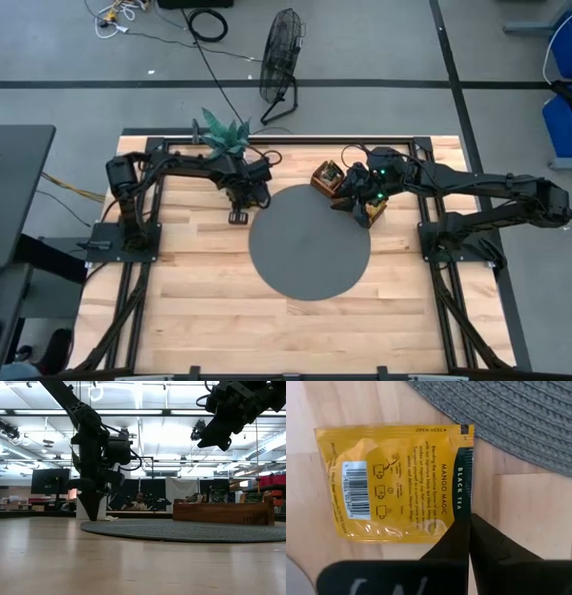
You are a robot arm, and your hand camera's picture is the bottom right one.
- left or right the yellow tea packet near (388,482): left
- estimated depth of the yellow tea packet near (388,482) (centimetres): 10
